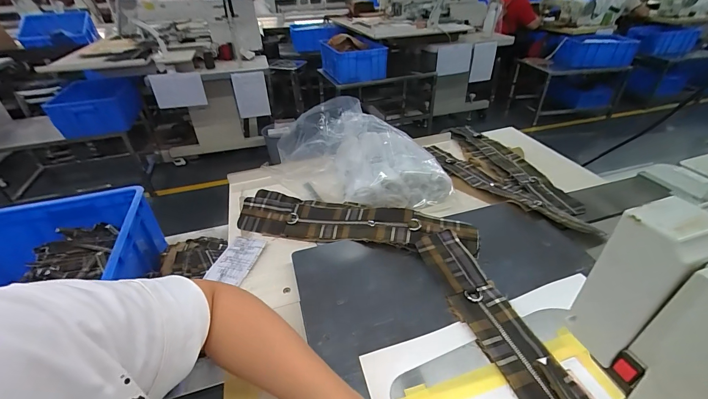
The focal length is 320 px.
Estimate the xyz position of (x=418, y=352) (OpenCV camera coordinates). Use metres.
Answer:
(0.079, 0.188, 0.394)

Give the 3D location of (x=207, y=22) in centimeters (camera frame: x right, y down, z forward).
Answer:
(-94.9, -114.6, 207.2)

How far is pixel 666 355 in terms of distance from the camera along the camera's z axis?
205 mm

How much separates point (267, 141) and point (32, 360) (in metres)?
2.21

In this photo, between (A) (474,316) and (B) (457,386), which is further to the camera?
(A) (474,316)

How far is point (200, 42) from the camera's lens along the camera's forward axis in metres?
2.03

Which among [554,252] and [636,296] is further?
[554,252]

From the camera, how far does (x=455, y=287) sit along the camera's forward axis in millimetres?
463

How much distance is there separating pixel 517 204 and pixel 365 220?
302mm

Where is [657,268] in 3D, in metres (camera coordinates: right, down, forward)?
(0.193, 0.044, 0.204)

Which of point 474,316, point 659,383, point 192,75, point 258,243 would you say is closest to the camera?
point 659,383

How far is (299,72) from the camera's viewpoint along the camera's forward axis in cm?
261.3

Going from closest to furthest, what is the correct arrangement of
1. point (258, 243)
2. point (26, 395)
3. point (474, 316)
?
point (26, 395) → point (474, 316) → point (258, 243)

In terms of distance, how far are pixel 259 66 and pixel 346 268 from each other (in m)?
1.85

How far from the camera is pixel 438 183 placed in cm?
64.5

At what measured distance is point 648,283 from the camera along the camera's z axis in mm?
211

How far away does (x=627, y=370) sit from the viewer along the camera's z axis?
0.765 ft

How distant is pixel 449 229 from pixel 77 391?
47.9cm

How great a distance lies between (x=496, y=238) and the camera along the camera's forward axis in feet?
1.79

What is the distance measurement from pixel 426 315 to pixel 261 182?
498mm

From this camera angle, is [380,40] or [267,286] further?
[380,40]

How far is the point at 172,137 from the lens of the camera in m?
2.38

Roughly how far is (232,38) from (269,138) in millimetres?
656
